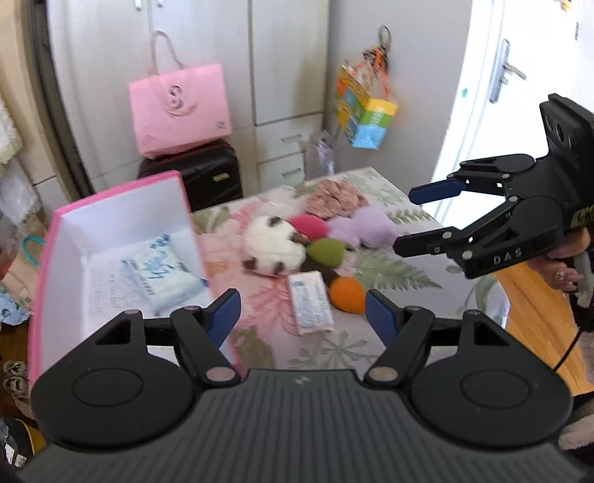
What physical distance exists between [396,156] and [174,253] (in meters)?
0.792

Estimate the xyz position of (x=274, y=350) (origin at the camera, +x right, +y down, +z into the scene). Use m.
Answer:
(-0.028, 0.136, 0.291)

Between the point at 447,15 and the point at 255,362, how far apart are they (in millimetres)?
871

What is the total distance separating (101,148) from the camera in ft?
2.527

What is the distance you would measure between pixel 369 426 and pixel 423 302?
1.108 feet

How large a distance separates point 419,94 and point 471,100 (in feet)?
0.539

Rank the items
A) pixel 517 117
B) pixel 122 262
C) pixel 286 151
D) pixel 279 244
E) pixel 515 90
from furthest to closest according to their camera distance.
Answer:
pixel 286 151 → pixel 517 117 → pixel 515 90 → pixel 122 262 → pixel 279 244

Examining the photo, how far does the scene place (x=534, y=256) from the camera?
0.121m

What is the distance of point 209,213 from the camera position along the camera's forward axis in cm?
45.3

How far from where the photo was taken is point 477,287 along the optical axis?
13.98 inches

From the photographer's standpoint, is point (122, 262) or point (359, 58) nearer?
point (122, 262)

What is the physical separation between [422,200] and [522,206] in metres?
0.112

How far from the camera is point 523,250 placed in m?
0.122

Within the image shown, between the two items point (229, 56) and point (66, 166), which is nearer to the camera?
point (66, 166)

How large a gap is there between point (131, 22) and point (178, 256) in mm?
806

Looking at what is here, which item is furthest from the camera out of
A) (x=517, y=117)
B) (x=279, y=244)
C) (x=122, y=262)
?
(x=517, y=117)

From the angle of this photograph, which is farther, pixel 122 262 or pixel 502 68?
pixel 502 68

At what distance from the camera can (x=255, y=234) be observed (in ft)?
1.098

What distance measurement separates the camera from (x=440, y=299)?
0.342 metres

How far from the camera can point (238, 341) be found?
0.296 metres

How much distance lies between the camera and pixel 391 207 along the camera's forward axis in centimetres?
48.7

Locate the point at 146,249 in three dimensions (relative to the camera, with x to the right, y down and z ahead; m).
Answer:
(-0.221, 0.029, 0.358)

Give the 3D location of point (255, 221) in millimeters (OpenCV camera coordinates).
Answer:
(-55, -10, 347)
